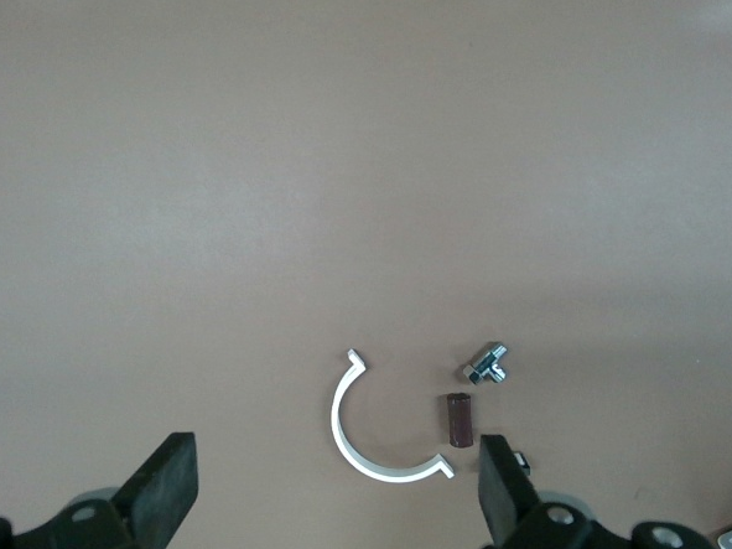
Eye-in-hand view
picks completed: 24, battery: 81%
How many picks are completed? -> 24 picks
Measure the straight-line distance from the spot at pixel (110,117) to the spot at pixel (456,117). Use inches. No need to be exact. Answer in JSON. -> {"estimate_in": 17}
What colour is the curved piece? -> The curved piece is white.
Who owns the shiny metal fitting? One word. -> Unknown
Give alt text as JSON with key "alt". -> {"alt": "A curved part, a small cylinder and a shiny metal fitting on a plain surface, with gripper fingers at the bottom edge."}
